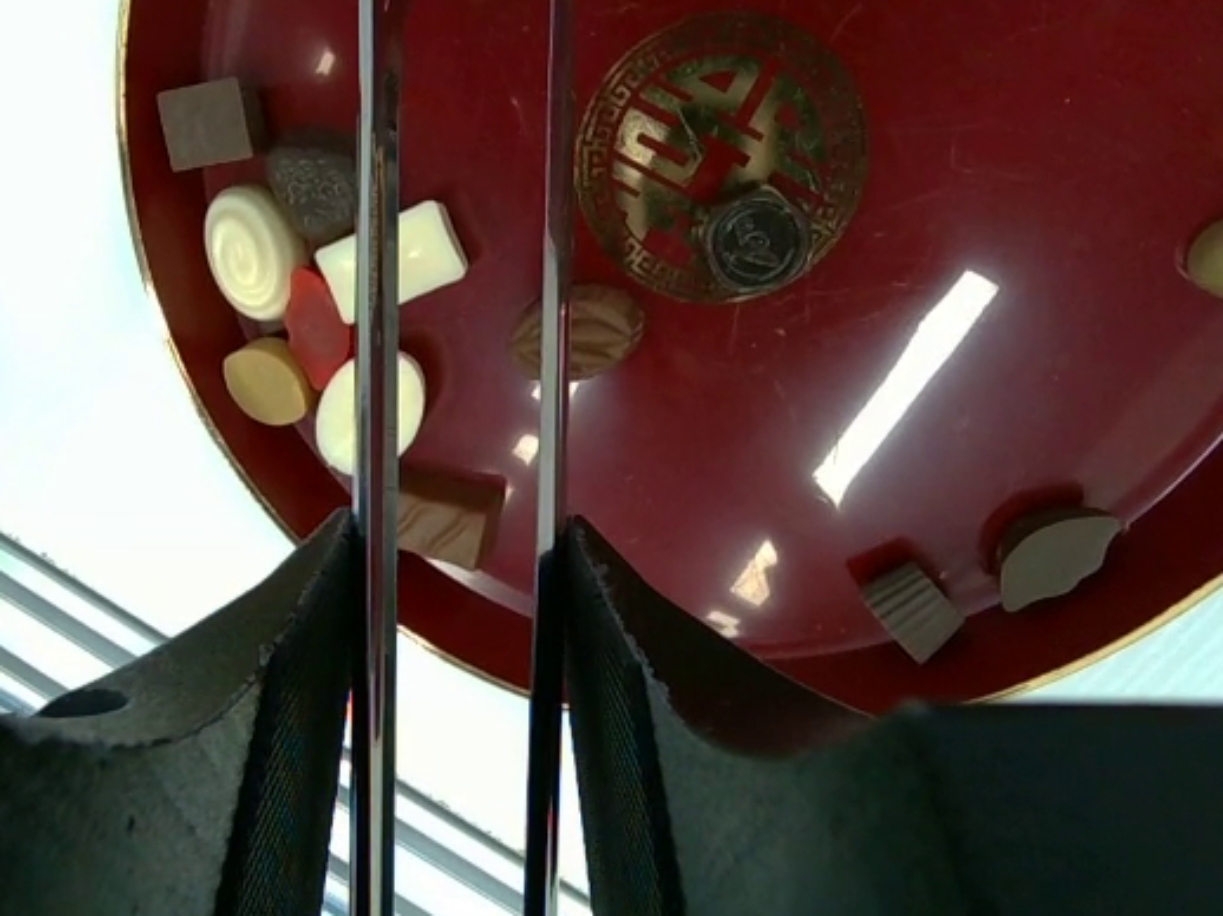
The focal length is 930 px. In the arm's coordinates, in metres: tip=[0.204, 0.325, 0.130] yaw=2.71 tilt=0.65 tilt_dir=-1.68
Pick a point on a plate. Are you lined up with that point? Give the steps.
Plate: at (962, 60)
Spot straight below the gripper: (562, 387)
Error right in the picture: about 0.091 m
Error up in the picture: about 0.083 m
Picture right, in the arm's axes = (cos(yaw), sin(yaw)) = (cos(2.71), sin(2.71)) = (-0.908, 0.418)
Picture up, in the arm's axes = (-sin(yaw), cos(yaw)) = (-0.418, -0.908)
Move = error right * picture right + error up * picture up = 0.091 * (-0.908, 0.418) + 0.083 * (-0.418, -0.908) = (-0.117, -0.037) m
New position = tip + move = (0.204, 0.325) + (-0.117, -0.037) = (0.087, 0.288) m
Distance to move = sqrt((-0.117)^2 + (-0.037)^2) = 0.123 m
Lined up (within 0.02 m)? 0.123 >= 0.02, so no
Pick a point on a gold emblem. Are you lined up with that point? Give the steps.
Gold emblem: at (726, 107)
Spot straight below the gripper: (562, 387)
Error right in the picture: about 0.038 m
Error up in the picture: about 0.073 m
Picture right, in the arm's axes = (cos(yaw), sin(yaw)) = (cos(2.71), sin(2.71)) = (-0.908, 0.418)
Picture up, in the arm's axes = (-sin(yaw), cos(yaw)) = (-0.418, -0.908)
Move = error right * picture right + error up * picture up = 0.038 * (-0.908, 0.418) + 0.073 * (-0.418, -0.908) = (-0.065, -0.050) m
New position = tip + move = (0.204, 0.325) + (-0.065, -0.050) = (0.139, 0.275) m
Distance to move = sqrt((-0.065)^2 + (-0.050)^2) = 0.082 m
Lined up (within 0.02 m)? 0.082 >= 0.02, so no
